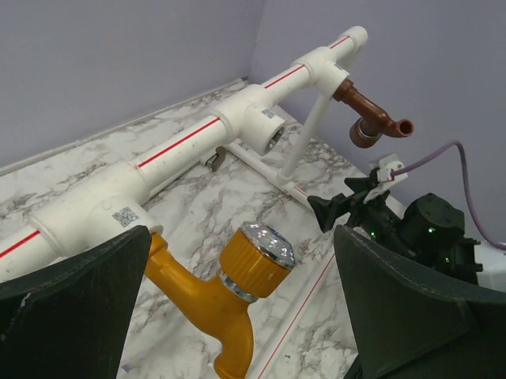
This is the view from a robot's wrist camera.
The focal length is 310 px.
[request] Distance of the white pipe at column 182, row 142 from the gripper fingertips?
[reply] Roughly 109 millimeters.
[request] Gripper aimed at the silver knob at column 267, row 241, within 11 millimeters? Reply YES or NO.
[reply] NO.
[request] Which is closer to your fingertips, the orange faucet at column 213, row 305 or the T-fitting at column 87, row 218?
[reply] The orange faucet.
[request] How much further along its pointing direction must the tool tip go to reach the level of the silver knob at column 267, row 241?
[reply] Roughly 5 millimeters.
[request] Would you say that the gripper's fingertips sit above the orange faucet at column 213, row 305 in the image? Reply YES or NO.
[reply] YES.
